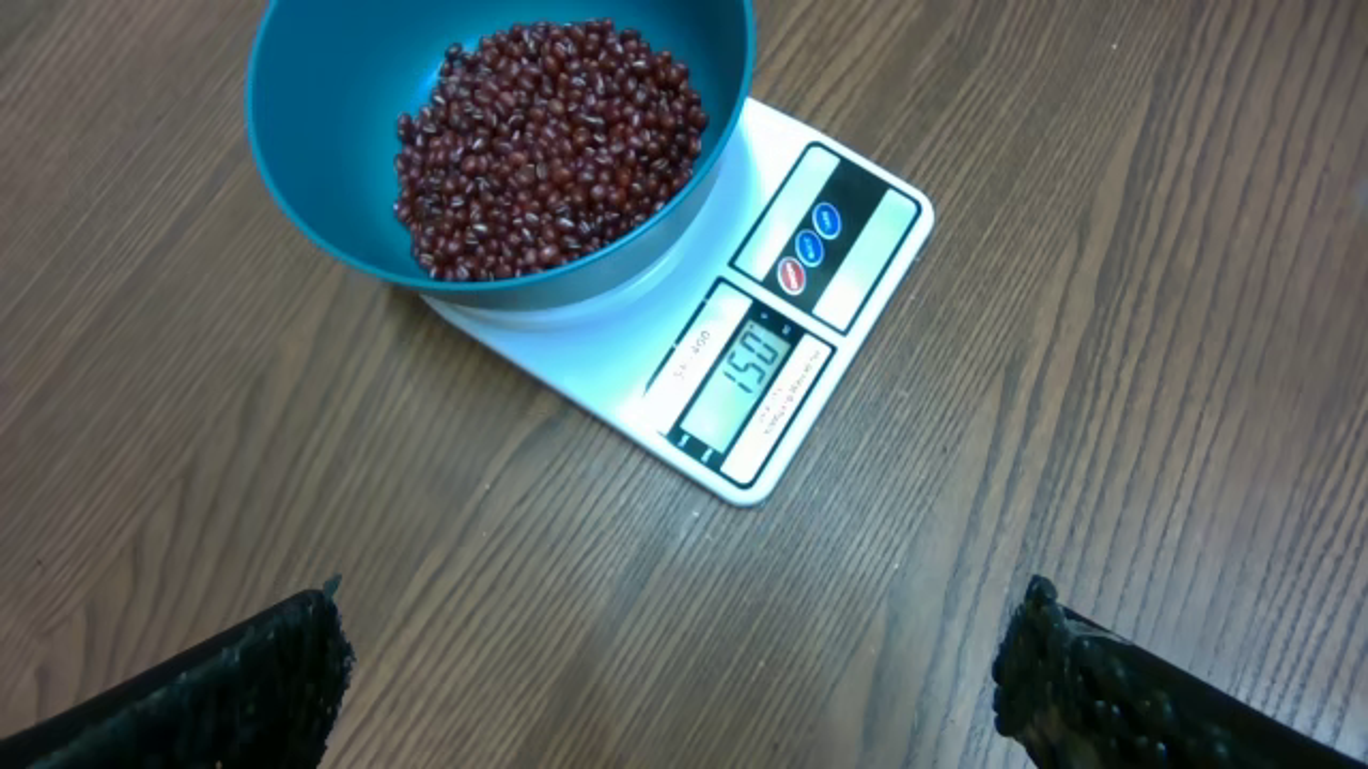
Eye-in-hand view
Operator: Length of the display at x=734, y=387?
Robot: 2.0 inches.
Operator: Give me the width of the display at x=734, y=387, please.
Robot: 0.8 inches.
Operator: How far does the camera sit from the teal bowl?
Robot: 10.2 inches.
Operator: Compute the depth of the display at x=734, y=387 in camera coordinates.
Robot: 10.8 inches.
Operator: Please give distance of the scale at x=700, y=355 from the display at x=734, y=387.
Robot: 0.7 inches.
